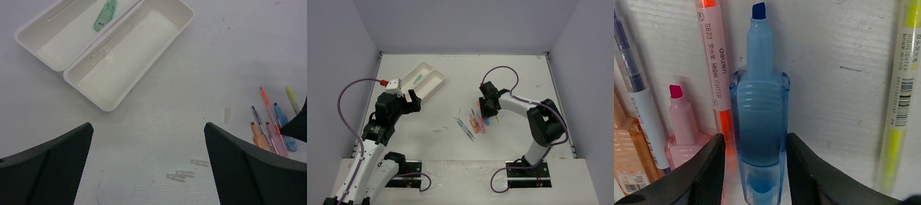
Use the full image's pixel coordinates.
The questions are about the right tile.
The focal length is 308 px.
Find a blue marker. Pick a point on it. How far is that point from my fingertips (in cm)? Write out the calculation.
Where the fingertips would meet: at (755, 133), depth: about 14.9 cm
Blue marker: at (759, 99), depth: about 13.0 cm
Forward = object depth - fingertip depth = 13.0 - 14.9 = -1.9 cm
Right of the fingertips: about 0.2 cm
Down from the fingertips: about -1.7 cm
Distance = sqrt(forward^2 + right^2 + down^2) = sqrt((-1.9)^2 + 0.2^2 + (-1.7)^2) = 2.6 cm
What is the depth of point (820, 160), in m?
0.105
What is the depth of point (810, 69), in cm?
13.7
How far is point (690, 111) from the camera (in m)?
0.150
